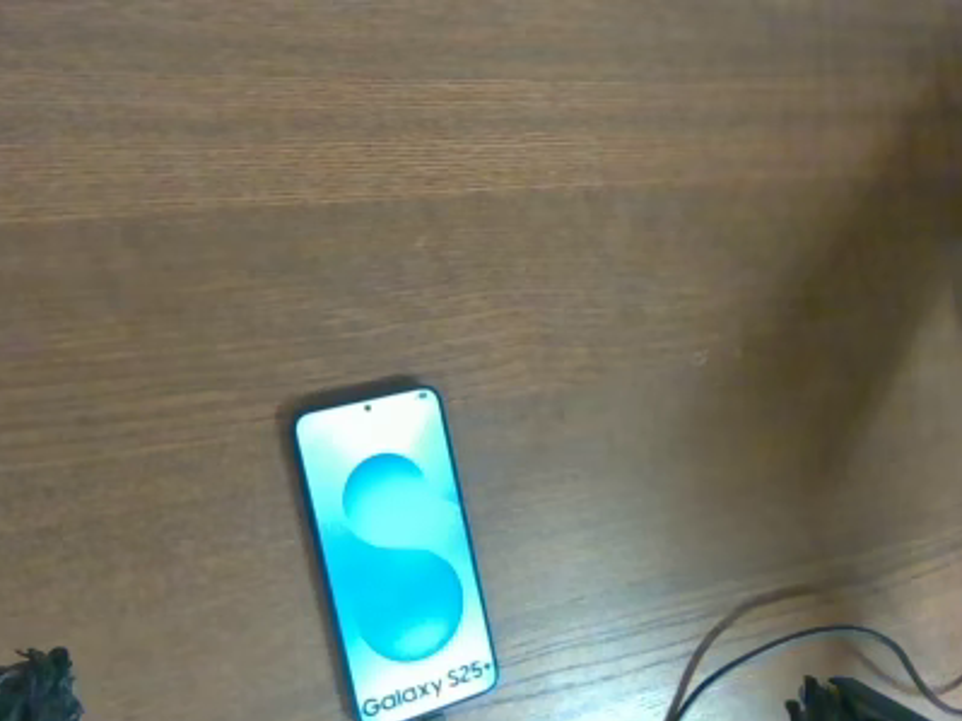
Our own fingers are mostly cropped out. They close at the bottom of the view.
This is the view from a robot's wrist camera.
Compared with the fingertips, the phone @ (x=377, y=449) sits off to the side by 1.3 inches to the left.
In the gripper's forward direction, the gap from the tips to the phone measures 10.4 inches.
